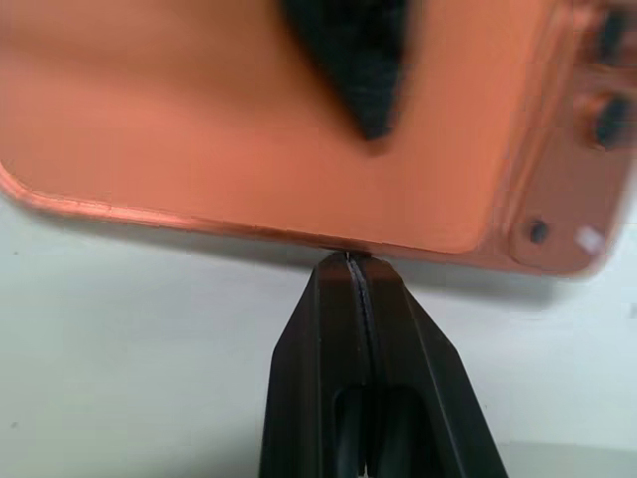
Are the camera and the point at (440, 343) more than 3.8 inches apart? Return a boolean. Answer: False
Not the pixel distance, the real one: how far is the point at (389, 306) from the point at (554, 186) in inches? Use a full sentence. Answer: As the crow flies, the point at (389, 306) to the point at (554, 186) is 2.5 inches.
quick q: the point at (490, 438) farther from cam than the point at (159, 215)? Return a boolean. Answer: False
Please identify which of the point at (565, 293) and the point at (389, 306) is nearest the camera. Use a full sentence. Answer: Between the point at (565, 293) and the point at (389, 306), the one closer to the camera is the point at (389, 306).
i need the depth for the point at (554, 186)
(in inches) Use a full sentence. Answer: From the viewpoint of this photo, the point at (554, 186) is 4.0 inches away.
Is the point at (82, 193) more than 7 inches from where the picture was taken? Return a boolean. Answer: False
How far apart, point to point, are the point at (159, 215) and the point at (440, 343) in inches? Reply in plain English. Answer: Straight-line distance, the point at (159, 215) to the point at (440, 343): 2.5 inches.
Can you estimate how far the point at (565, 293) is from the point at (82, 193) in inches? Use a full sentence. Answer: The distance separating the point at (82, 193) and the point at (565, 293) is roughly 5.7 inches.
